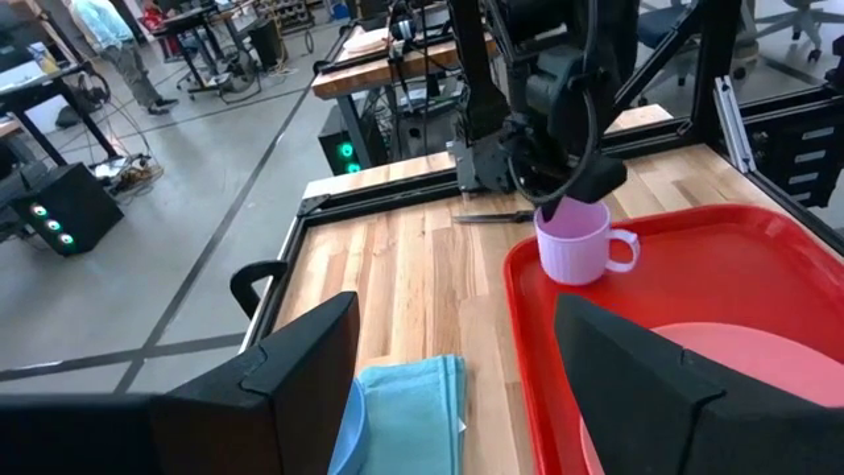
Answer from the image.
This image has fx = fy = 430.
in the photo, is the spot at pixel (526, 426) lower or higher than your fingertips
The spot at pixel (526, 426) is lower in the photo.
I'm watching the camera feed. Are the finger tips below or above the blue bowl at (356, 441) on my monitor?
The finger tips appear above the blue bowl at (356, 441) in the photo.
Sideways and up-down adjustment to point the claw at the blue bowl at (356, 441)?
Jog 7.4 cm left and 25.1 cm down.
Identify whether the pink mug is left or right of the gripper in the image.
Right.
